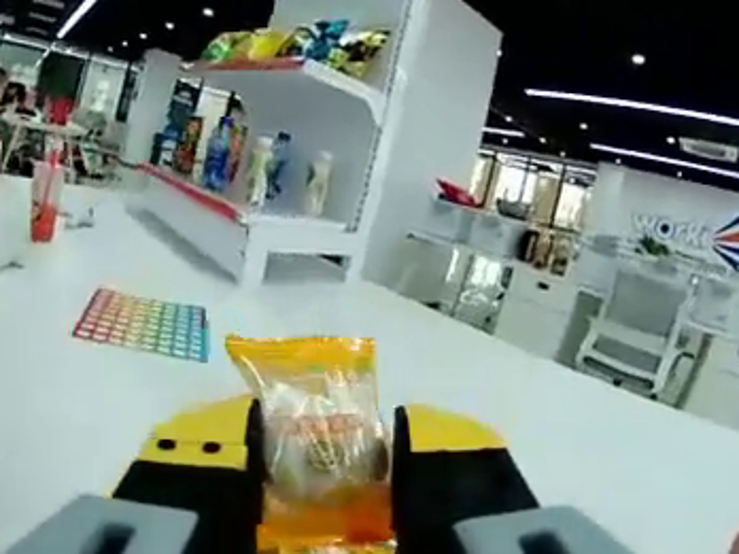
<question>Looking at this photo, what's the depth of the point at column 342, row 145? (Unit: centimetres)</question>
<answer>It's roughly 118.9 cm from the lens.</answer>
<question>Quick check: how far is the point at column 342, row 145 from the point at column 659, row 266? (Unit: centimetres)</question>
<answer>Approximately 163.4 cm.</answer>
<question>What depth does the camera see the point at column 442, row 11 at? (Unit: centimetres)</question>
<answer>It's about 278.3 cm away.</answer>
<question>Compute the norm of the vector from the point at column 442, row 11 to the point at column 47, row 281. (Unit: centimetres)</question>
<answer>Around 307.7 cm, point to point.</answer>
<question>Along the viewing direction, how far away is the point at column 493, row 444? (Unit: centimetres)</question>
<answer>It's about 9.1 cm away.</answer>
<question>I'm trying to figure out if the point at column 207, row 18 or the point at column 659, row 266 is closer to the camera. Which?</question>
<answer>Pretty sure it's the point at column 659, row 266.</answer>
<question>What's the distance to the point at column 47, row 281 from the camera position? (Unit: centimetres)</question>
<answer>The camera is 65.9 cm from the point at column 47, row 281.</answer>
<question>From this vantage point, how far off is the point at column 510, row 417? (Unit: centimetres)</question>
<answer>Roughly 67.7 cm from the viewpoint.</answer>
